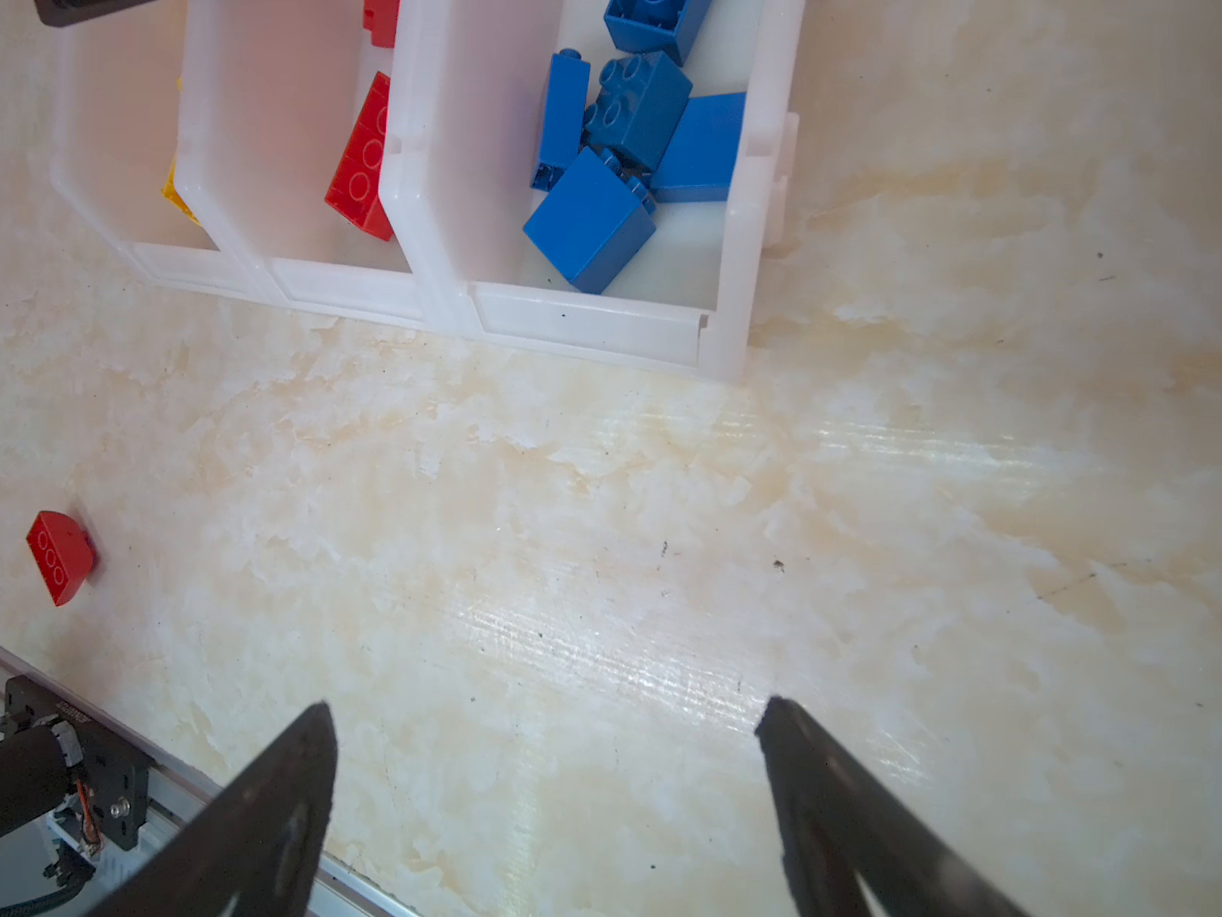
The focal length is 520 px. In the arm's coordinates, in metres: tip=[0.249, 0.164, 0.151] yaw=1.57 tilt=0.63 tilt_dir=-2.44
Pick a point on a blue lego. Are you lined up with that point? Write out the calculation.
Blue lego: at (589, 227)
Spot straight below the gripper: (680, 562)
Offset right in the picture ≈ -0.027 m
Offset up in the picture ≈ 0.126 m
Picture right, in the arm's axes = (cos(yaw), sin(yaw)) = (cos(1.57), sin(1.57)) = (0.001, 1.000)
Picture up, in the arm's axes = (-sin(yaw), cos(yaw)) = (-1.000, 0.001)
Move = offset right * picture right + offset up * picture up = -0.027 * (0.001, 1.000) + 0.126 * (-1.000, 0.001) = (-0.126, -0.027) m
New position = tip + move = (0.249, 0.164) + (-0.126, -0.027) = (0.123, 0.137) m
Length of the move = sqrt((-0.126)^2 + (-0.027)^2) = 0.129 m
Lined up (within 0.02 m)? 0.129 >= 0.02, so no
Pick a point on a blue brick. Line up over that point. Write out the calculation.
Blue brick: at (691, 176)
Spot straight below the gripper: (680, 562)
Offset right in the picture ≈ 0.009 m
Offset up in the picture ≈ 0.144 m
Picture right, in the arm's axes = (cos(yaw), sin(yaw)) = (cos(1.57), sin(1.57)) = (0.001, 1.000)
Picture up, in the arm's axes = (-sin(yaw), cos(yaw)) = (-1.000, 0.001)
Move = offset right * picture right + offset up * picture up = 0.009 * (0.001, 1.000) + 0.144 * (-1.000, 0.001) = (-0.144, 0.009) m
New position = tip + move = (0.249, 0.164) + (-0.144, 0.009) = (0.105, 0.173) m
Length of the move = sqrt((-0.144)^2 + 0.009^2) = 0.144 m
Lined up to begin with (within 0.02 m)? 0.144 >= 0.02, so no
